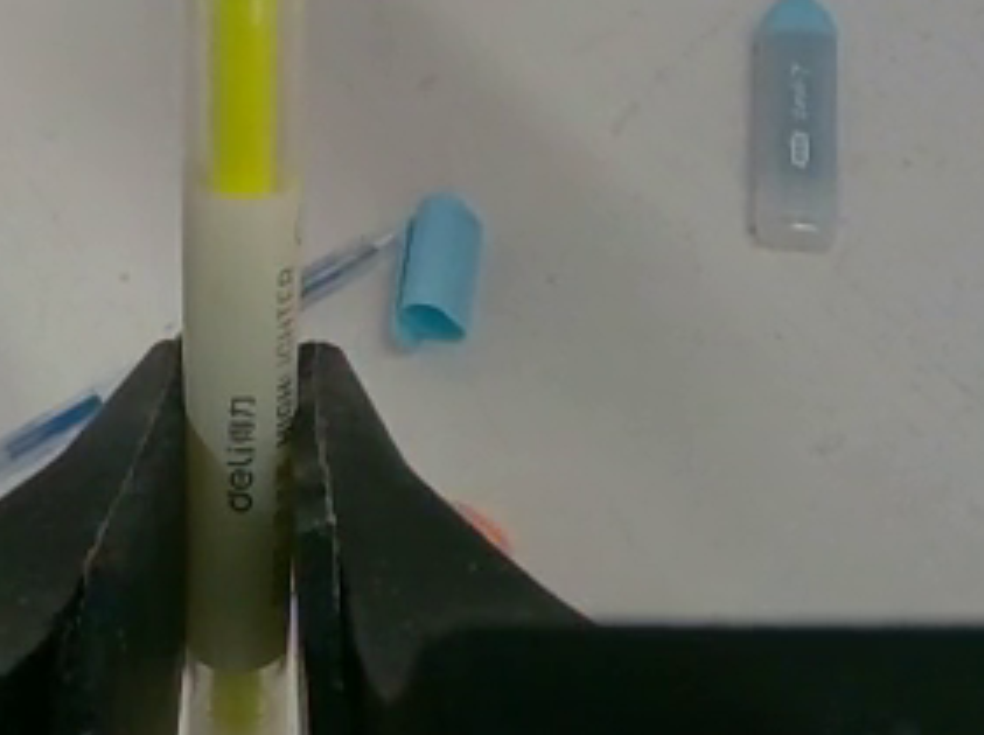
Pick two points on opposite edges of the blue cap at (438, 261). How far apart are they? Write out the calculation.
Physical size ≈ 4.3 cm
Edge pixels: (428, 340), (448, 194)
Size in pixels = √((448 - 428)² + (340 - 194)²) = 147 px
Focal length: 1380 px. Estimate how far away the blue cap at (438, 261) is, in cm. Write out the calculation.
Depth = focal length × physical size / size in pixels = 1380 × 4.3 / 147 = 40.4 cm
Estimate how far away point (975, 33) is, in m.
0.434
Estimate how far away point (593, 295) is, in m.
0.401
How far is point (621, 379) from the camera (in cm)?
38.6
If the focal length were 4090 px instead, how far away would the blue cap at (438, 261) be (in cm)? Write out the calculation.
Depth = focal length × physical size / size in pixels = 4090 × 4.3 / 147 = 119.6 cm
